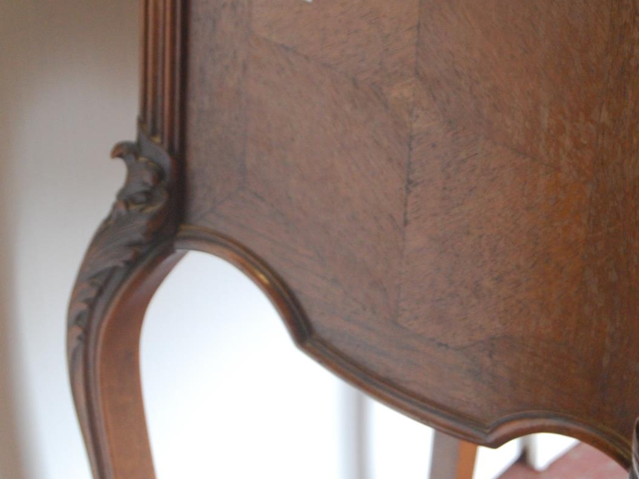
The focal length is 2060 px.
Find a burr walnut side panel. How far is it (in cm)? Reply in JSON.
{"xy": [430, 100], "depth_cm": 94.1}
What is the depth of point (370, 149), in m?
0.974
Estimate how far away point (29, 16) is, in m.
1.084
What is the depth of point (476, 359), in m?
0.977
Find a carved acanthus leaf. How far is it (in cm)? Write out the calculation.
Pixel: (119, 236)
Edge pixels: (70, 363), (154, 160)
Span in pixels = √((154 − 70)² + (363 − 160)²) = 220 px
Actual span ≈ 11.3 cm
Distance from the camera = focal length × actual span / span in pixels = 2060 × 11.3 / 220 = 105.8 cm
